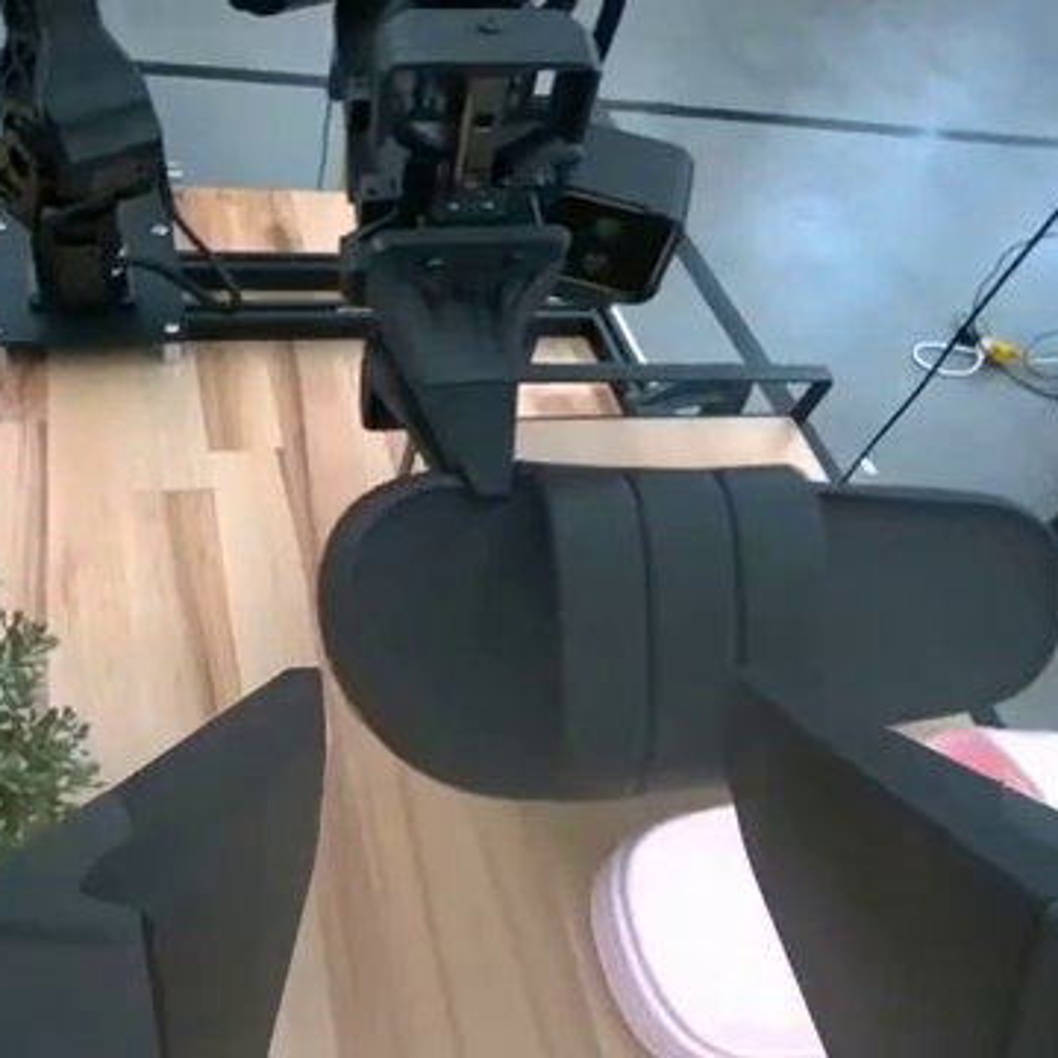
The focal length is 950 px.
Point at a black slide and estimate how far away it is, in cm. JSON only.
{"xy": [551, 618], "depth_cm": 27.1}
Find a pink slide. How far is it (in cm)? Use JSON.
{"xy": [706, 994], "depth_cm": 28.7}
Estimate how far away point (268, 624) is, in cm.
52.0
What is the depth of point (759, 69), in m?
3.408
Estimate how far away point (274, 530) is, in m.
0.562
